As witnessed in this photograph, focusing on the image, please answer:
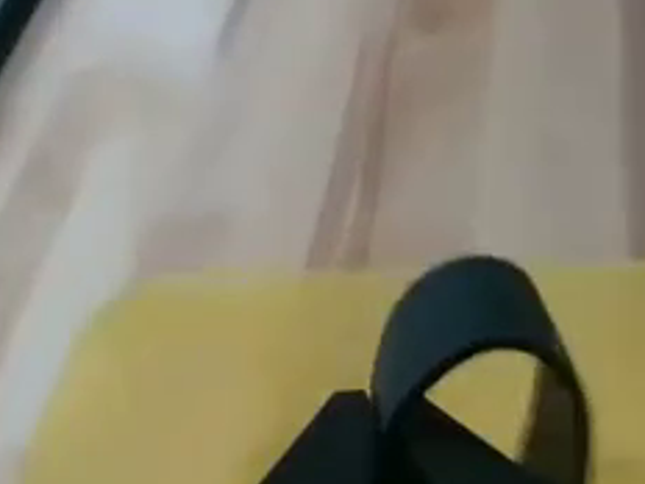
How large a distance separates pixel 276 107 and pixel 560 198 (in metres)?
0.13

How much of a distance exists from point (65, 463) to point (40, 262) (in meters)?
0.10

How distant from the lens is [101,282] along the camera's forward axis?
1.099 ft

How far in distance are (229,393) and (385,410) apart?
0.564 ft

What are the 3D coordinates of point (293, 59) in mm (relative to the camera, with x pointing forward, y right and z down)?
(376, -13, -75)

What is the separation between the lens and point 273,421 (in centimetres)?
25.2

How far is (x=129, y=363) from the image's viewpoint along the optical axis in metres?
0.29

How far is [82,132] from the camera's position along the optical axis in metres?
0.41

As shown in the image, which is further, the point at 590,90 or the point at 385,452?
the point at 590,90

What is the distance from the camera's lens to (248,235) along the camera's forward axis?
1.047 feet

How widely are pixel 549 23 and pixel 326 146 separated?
9.0cm

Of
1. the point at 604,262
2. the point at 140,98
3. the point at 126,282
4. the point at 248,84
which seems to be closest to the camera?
the point at 604,262

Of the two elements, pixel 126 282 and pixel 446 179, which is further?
pixel 126 282

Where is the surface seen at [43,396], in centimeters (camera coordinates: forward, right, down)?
(30.9, -9.7, 5.4)

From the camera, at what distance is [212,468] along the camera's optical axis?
25.3cm

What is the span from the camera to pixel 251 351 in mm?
271

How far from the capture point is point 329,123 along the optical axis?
1.116 ft

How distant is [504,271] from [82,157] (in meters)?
0.32

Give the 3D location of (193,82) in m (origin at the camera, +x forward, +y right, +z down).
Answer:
(0.396, -0.057, -0.070)

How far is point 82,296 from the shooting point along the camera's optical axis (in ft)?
1.10

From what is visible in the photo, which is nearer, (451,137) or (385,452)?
(385,452)

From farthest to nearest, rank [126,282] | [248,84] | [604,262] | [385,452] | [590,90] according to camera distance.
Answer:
[248,84]
[126,282]
[590,90]
[604,262]
[385,452]

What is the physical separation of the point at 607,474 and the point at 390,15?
0.711 ft
